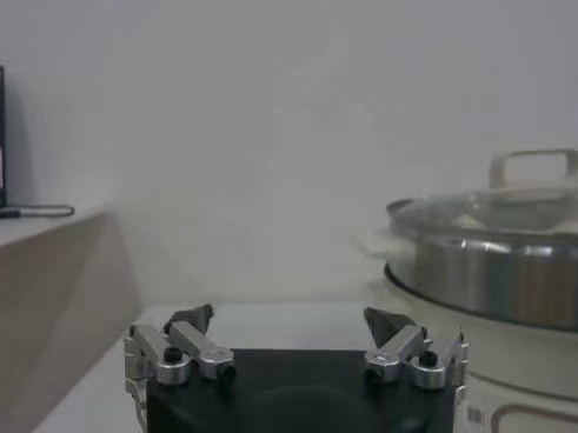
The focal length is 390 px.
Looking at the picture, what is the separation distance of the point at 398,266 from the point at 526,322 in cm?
12.6

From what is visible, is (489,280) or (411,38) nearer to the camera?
(489,280)

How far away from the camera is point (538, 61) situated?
26.65 inches

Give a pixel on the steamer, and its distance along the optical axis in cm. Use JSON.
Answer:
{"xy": [532, 277], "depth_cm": 29.8}

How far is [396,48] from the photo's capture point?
0.689m

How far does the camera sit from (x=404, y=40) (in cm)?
68.6

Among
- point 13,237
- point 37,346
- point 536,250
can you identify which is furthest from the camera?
point 37,346

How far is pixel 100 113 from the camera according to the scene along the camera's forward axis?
711mm

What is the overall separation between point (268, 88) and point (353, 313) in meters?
0.431

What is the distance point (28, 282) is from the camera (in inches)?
29.79

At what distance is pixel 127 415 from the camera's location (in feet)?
1.420

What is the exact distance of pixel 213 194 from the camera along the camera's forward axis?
73.0 centimetres

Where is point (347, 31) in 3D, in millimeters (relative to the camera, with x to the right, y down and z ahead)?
(104, -328, 689)

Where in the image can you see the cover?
(520, 210)

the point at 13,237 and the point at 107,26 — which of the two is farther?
the point at 107,26

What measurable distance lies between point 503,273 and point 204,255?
1.802 feet

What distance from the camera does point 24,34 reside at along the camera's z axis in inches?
27.29

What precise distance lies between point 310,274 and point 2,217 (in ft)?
1.694

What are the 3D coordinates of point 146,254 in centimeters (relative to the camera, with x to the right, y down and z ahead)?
(-27.9, 7.5, 74.6)
